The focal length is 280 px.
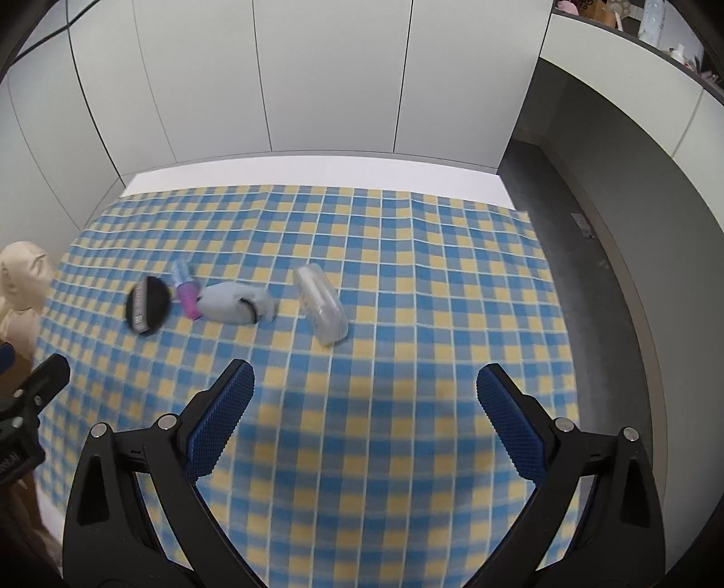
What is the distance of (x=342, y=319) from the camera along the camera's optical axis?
0.178 meters

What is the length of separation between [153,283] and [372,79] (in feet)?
2.856

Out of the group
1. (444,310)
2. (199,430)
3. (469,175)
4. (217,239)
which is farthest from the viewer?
(469,175)

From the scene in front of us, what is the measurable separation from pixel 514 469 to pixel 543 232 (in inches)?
41.12

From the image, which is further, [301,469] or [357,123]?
[357,123]

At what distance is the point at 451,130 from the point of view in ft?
2.861

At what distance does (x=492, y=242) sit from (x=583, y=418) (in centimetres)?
73.6

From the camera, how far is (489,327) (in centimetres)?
20.7

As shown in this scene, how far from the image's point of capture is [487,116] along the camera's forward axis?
800mm

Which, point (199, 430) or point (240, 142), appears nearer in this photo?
point (199, 430)

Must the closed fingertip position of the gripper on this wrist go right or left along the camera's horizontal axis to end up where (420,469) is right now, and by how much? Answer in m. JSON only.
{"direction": "right", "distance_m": 0.035}

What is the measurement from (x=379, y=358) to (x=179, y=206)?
0.906 ft

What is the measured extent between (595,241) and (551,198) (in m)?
0.299

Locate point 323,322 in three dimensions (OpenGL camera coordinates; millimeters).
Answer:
(-26, -23, -174)

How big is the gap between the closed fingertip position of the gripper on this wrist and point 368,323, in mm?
77

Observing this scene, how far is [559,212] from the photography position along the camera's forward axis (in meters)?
1.013

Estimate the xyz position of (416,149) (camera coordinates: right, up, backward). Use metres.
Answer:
(0.200, 0.519, -0.955)

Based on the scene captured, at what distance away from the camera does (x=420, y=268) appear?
0.765 ft

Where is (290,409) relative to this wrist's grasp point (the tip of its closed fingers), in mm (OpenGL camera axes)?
(-50, -45, -40)

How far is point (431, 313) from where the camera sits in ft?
0.694

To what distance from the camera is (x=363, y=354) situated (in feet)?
0.632

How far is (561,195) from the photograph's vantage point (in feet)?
3.593

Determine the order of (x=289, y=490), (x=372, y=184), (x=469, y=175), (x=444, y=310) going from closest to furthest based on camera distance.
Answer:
(x=289, y=490) < (x=444, y=310) < (x=372, y=184) < (x=469, y=175)

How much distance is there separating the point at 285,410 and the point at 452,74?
0.981m

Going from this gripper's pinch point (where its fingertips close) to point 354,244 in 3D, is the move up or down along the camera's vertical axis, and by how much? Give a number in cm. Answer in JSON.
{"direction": "up", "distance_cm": 7.4}

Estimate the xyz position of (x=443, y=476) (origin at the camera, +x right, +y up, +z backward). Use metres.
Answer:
(0.052, -0.126, -0.148)

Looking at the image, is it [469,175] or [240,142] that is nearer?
[469,175]
